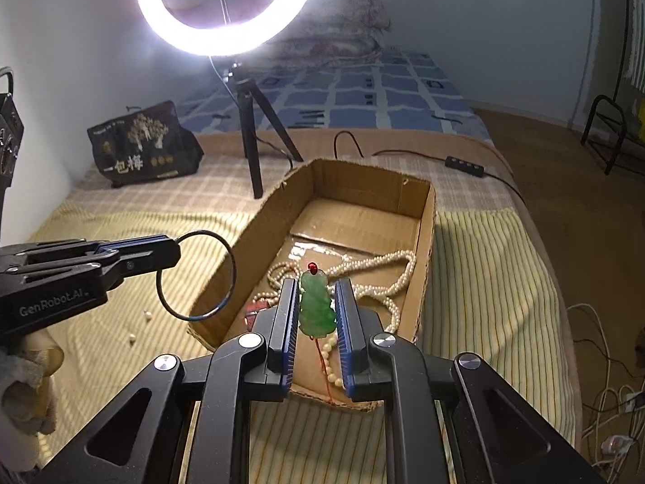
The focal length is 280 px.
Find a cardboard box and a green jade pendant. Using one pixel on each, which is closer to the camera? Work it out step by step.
Cardboard box: pixel (331, 211), depth ≈ 36.3 cm
Green jade pendant: pixel (318, 320), depth ≈ 11.8 cm
Compare the depths: 11.8 < 36.3
Closer: green jade pendant
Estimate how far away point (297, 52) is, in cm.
96.5
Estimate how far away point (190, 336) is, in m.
0.252
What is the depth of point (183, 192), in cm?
44.2
